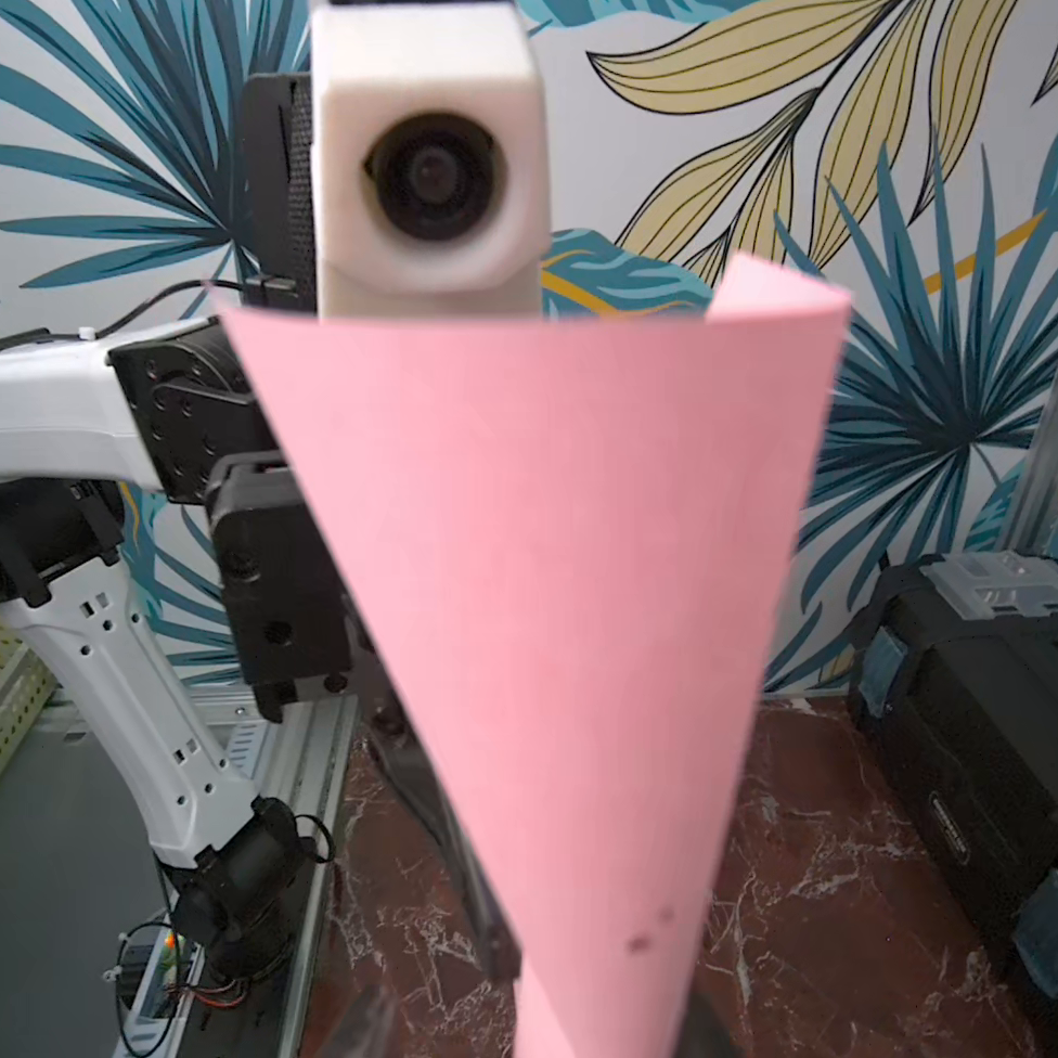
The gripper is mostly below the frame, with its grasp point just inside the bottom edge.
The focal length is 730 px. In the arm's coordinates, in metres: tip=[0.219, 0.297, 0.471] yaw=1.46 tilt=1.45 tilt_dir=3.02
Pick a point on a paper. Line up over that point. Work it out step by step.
Paper: at (556, 478)
Where the gripper would land: below the image
Error right in the image ~ 0.000 m
Error up in the image ~ -0.010 m (measured parallel to the ground, though from here the point appears above the landing spot)
Image right, in the arm's axes = (cos(yaw), sin(yaw)) = (cos(1.46), sin(1.46)) = (0.111, 0.994)
Image up, in the arm's axes = (-sin(yaw), cos(yaw)) = (-0.994, 0.111)
Move = error right * image right + error up * image up = 0.000 * (0.111, 0.994) + (-0.010) * (-0.994, 0.111) = (0.010, -0.001) m
Goal = tip + move = (0.219, 0.297) + (0.010, -0.001) = (0.229, 0.296) m
Distance to move = sqrt(0.010**2 + (-0.001)**2) = 0.010 m
Lined up already (within 0.02 m)? 0.010 < 0.02, so yes
